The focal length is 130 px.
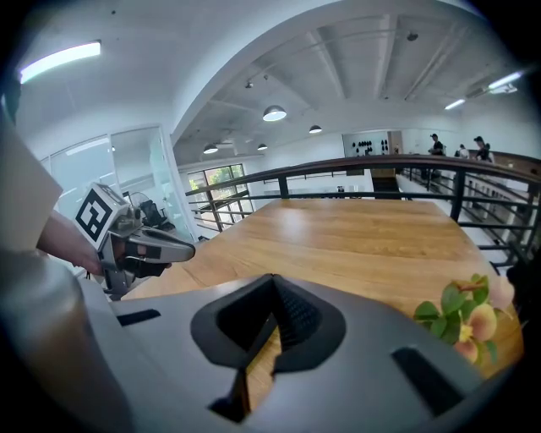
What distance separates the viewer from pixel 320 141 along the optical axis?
5.04 m

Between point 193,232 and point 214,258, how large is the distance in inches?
91.06

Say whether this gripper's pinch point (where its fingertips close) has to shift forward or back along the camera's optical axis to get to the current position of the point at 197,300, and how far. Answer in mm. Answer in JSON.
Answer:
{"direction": "back", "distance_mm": 48}

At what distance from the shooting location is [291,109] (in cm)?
397.8

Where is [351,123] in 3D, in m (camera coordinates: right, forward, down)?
(3.214, 4.060, -3.648)

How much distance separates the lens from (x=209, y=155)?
4.67 meters

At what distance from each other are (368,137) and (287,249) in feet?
22.04

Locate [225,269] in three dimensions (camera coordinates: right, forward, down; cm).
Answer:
(-13.6, 34.2, 16.3)

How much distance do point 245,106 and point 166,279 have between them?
479.2 centimetres

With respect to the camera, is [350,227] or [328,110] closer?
[350,227]

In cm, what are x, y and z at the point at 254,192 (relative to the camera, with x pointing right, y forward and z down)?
(-95.4, 659.7, -111.1)

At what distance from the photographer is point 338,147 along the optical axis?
15.850 ft

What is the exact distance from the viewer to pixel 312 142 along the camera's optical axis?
5.20m

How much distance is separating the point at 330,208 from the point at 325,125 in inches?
228.05

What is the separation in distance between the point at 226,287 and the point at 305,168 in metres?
0.89

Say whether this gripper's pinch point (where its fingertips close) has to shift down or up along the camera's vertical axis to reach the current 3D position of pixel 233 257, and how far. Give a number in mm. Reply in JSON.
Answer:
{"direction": "down", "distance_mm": 89}

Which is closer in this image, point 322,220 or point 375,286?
point 375,286

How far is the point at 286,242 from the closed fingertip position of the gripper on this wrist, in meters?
0.31

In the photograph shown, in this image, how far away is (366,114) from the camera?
3444mm

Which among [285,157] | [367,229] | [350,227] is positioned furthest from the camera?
[285,157]

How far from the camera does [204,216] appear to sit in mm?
3026

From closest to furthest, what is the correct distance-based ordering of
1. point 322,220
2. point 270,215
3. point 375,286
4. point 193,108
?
1. point 375,286
2. point 322,220
3. point 270,215
4. point 193,108

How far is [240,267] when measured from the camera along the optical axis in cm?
33.8

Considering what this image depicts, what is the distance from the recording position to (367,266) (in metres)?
0.24

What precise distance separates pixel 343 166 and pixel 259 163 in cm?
631.5

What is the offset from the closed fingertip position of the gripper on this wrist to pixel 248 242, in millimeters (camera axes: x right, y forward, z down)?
(-82, 354, 54)
